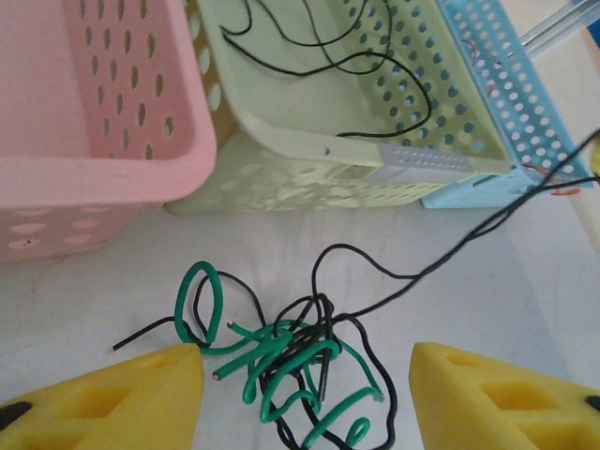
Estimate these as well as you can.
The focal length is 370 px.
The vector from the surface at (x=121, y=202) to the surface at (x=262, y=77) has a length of 19.2 centimetres.
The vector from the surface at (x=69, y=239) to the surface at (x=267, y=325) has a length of 9.3 centimetres.
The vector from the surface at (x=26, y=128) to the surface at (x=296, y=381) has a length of 15.9 centimetres.
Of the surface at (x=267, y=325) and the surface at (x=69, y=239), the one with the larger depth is the surface at (x=267, y=325).
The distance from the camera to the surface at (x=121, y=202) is 7.7 centimetres.
